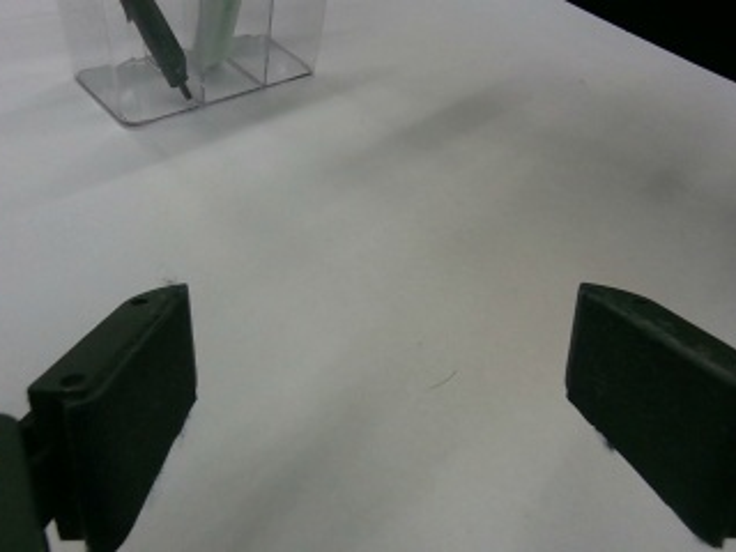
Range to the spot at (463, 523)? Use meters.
0.152 metres
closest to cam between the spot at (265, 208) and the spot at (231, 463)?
the spot at (231, 463)
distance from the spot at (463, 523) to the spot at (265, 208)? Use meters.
0.147 metres
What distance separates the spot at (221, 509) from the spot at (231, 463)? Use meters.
0.013 metres
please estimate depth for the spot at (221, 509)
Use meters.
0.138 metres
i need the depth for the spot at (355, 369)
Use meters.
0.179 metres
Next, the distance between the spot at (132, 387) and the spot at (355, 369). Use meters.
0.114 metres
